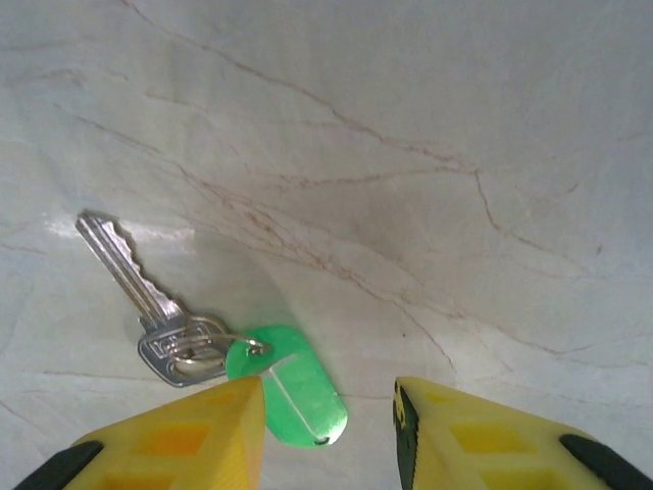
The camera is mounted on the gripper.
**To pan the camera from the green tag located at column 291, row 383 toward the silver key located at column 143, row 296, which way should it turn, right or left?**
Left.

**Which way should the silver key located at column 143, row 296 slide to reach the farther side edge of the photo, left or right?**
Right.

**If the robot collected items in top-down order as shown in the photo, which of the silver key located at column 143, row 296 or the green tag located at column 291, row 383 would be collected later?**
The green tag.

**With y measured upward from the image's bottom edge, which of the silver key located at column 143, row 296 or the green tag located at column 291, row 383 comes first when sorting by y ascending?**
The green tag.

